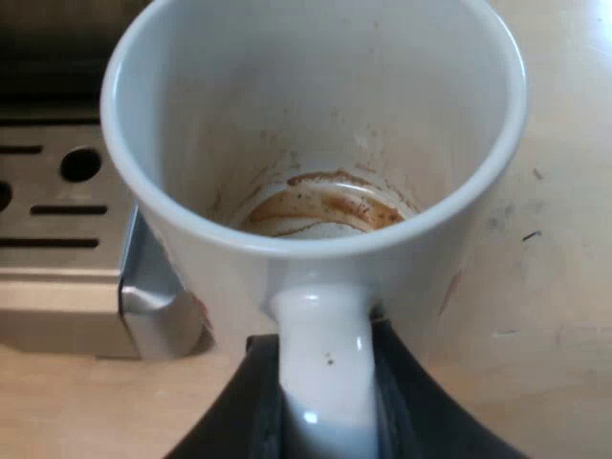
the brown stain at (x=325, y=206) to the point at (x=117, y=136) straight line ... 9 cm
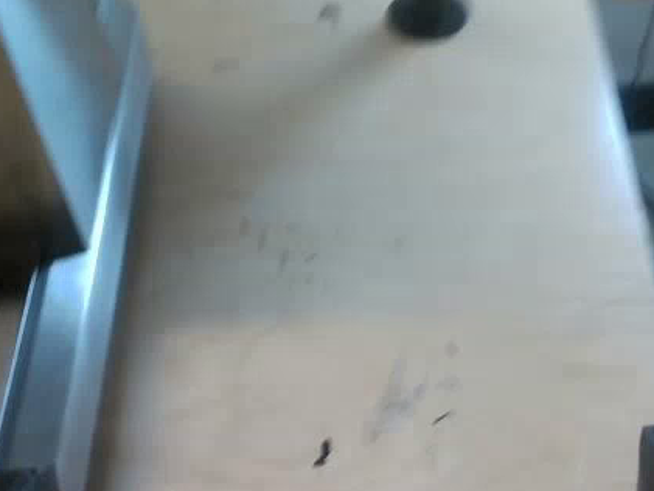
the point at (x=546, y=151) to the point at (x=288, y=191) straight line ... 14 cm
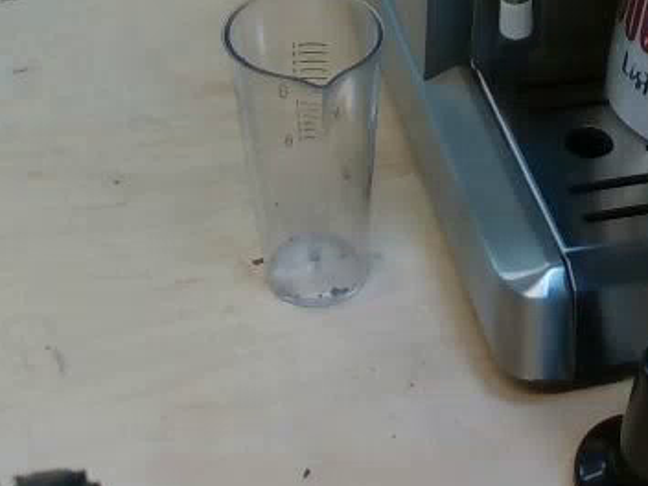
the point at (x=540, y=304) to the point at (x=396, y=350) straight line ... 7 cm
